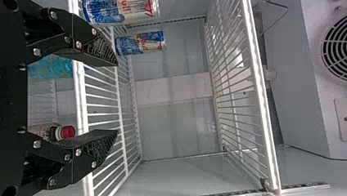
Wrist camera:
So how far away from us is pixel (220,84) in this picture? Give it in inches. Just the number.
21
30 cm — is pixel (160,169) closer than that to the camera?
No.
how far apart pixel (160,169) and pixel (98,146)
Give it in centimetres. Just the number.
39
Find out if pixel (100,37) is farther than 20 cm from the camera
No.
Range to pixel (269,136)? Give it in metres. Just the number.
0.27
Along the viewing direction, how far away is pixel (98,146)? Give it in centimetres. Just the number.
14
